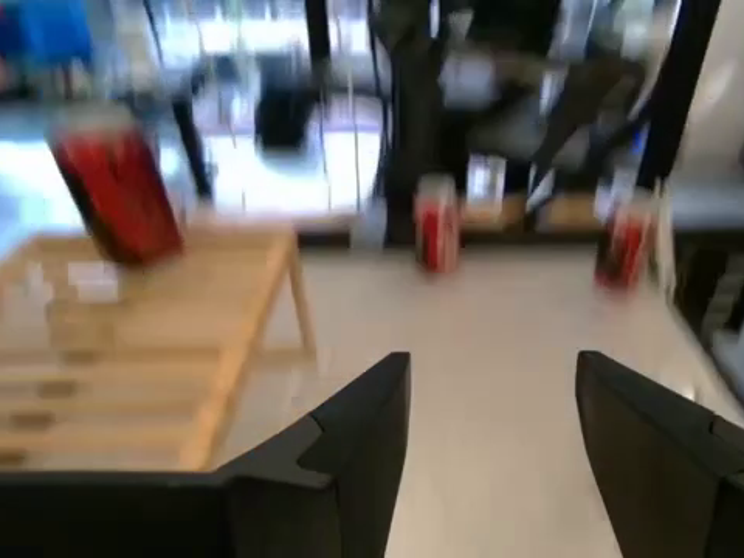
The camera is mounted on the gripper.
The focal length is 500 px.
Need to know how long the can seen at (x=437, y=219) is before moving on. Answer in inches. 5.3 inches.
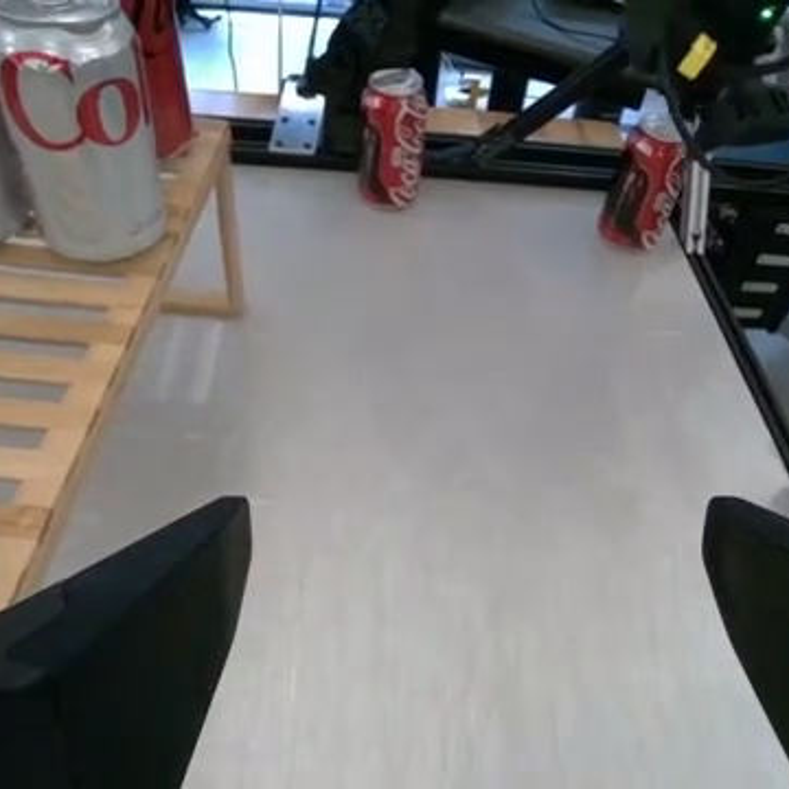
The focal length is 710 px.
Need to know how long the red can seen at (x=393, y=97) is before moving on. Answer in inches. 5.1 inches.
